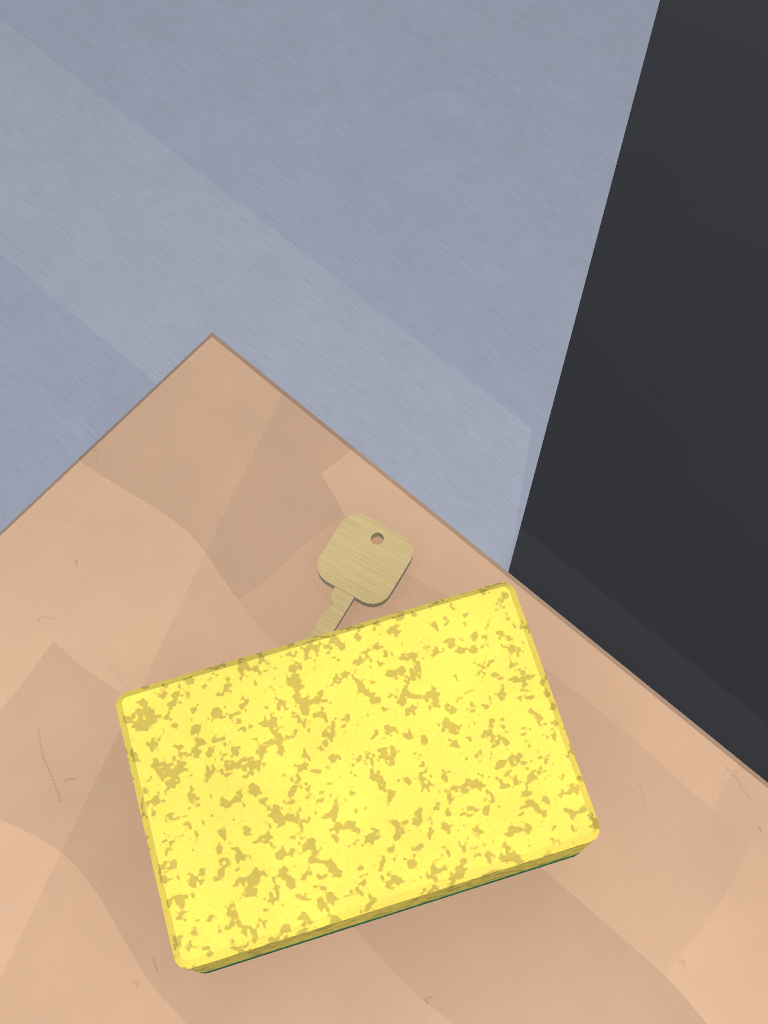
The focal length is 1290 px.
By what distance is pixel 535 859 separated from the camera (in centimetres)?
33.4

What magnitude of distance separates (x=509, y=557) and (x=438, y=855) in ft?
3.405

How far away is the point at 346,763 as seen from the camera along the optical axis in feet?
1.118

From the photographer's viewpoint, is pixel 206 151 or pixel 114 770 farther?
pixel 206 151

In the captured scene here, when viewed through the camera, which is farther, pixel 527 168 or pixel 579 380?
pixel 527 168

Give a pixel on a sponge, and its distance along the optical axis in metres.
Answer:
(351,777), 0.340 metres

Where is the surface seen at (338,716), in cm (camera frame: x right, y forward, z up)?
(-1.2, 34.6, -5.5)

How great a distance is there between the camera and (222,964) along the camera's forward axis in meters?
0.342

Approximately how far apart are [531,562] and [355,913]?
966mm

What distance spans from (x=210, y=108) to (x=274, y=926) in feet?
4.598

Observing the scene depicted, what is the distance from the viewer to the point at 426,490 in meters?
1.391

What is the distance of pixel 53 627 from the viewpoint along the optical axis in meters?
0.392

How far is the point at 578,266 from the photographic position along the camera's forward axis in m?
1.494

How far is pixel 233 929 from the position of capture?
326 millimetres

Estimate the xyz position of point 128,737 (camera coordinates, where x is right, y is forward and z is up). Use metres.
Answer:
(-0.068, 0.344, -0.060)

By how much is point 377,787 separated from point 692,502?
25.60 inches

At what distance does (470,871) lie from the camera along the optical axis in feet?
1.085

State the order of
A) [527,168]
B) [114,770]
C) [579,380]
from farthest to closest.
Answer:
[527,168] → [579,380] → [114,770]
